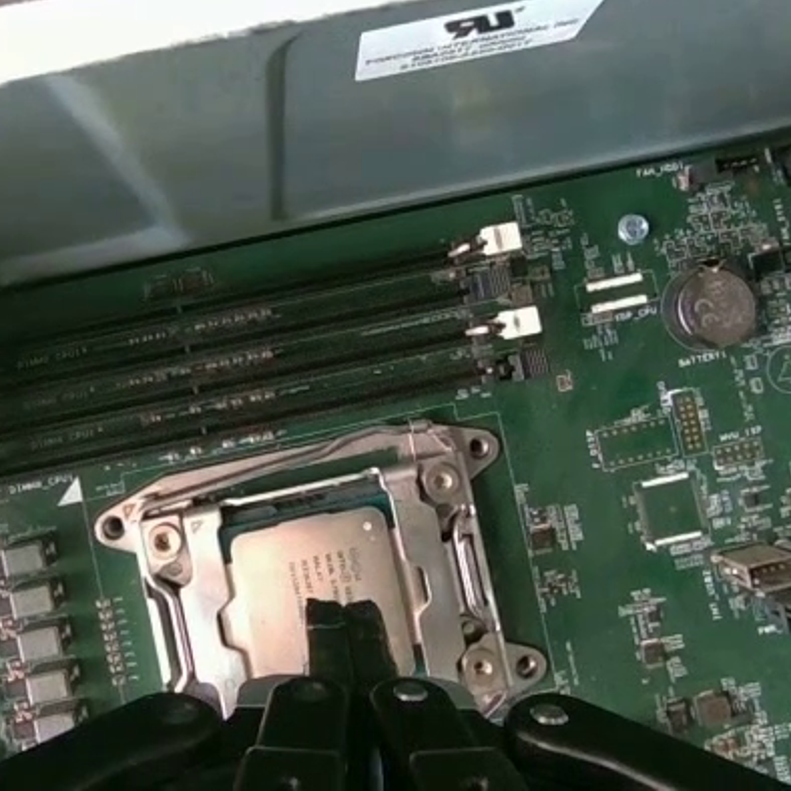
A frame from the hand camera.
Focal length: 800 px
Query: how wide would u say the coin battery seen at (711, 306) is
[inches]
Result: The coin battery seen at (711, 306): about 0.9 in.
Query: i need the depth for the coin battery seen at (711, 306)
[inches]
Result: I'd say 7.9 in.
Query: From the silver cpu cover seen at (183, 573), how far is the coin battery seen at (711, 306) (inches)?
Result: approx 5.9 in
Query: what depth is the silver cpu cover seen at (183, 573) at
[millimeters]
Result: The camera is 195 mm from the silver cpu cover seen at (183, 573).
